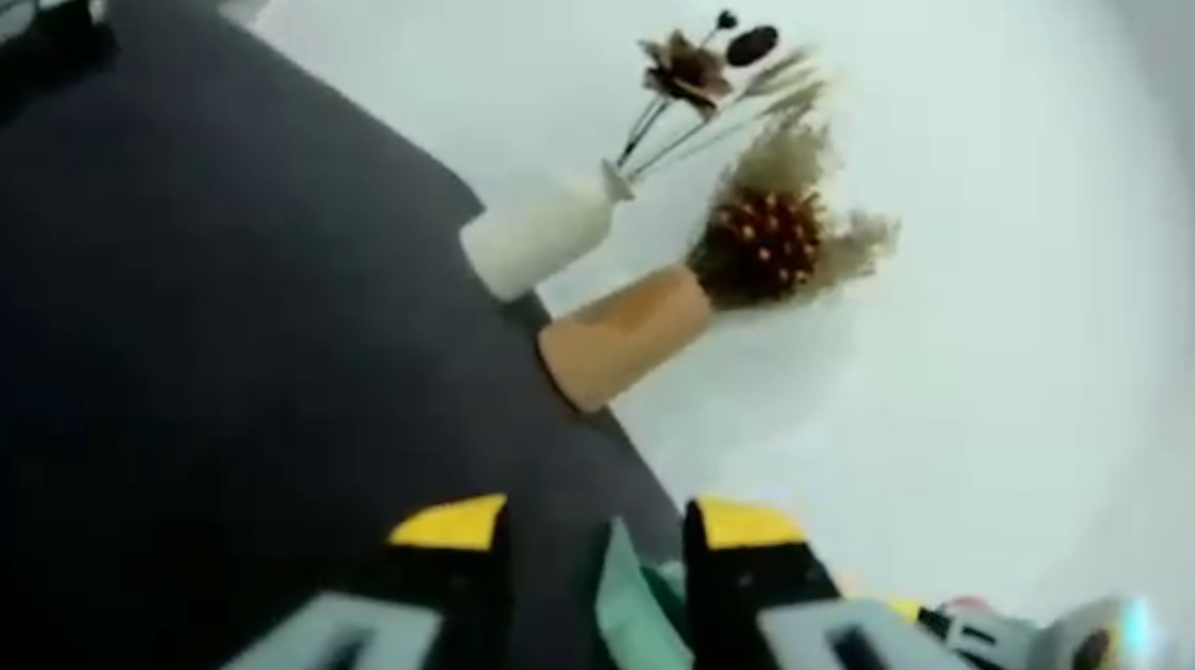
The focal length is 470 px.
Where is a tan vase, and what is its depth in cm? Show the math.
Pixel: (605, 347)
Endpoints: (603, 298), (651, 370)
Size in pixels = √((651 − 603)² + (370 − 298)²) = 87 px
Actual size ≈ 7.1 cm
Distance = focal length × actual size / size in pixels = 470 × 7.1 / 87 = 38.4 cm
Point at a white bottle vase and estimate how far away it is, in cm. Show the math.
Pixel: (517, 243)
Endpoints: (534, 200), (574, 260)
Size in pixels = √((574 − 534)² + (260 − 200)²) = 72 px
Actual size ≈ 5.8 cm
Distance = focal length × actual size / size in pixels = 470 × 5.8 / 72 = 37.9 cm
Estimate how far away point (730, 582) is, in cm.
6.1
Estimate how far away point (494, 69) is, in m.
0.542
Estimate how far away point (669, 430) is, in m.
0.516
